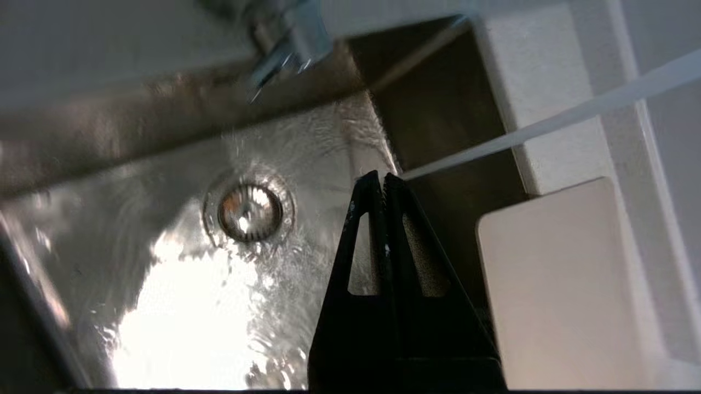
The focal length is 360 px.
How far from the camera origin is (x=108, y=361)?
1.290ft

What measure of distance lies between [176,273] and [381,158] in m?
0.328

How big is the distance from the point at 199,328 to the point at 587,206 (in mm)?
500

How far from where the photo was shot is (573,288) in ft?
1.331

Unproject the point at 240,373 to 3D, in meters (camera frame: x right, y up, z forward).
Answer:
(-0.136, -0.218, 0.452)

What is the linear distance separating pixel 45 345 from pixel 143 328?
0.291 ft

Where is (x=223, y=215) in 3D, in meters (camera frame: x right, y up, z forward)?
(-0.164, -0.016, 0.471)

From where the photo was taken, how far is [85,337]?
38.8 centimetres

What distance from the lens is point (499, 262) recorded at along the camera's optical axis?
0.364m

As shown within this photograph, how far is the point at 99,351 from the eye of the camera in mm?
392

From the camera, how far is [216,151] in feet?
1.523

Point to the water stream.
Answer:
(548, 123)

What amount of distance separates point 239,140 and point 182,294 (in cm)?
20.8

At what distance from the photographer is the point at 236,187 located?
0.482 m

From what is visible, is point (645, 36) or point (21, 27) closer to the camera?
point (21, 27)

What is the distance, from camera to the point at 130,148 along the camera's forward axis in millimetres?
372
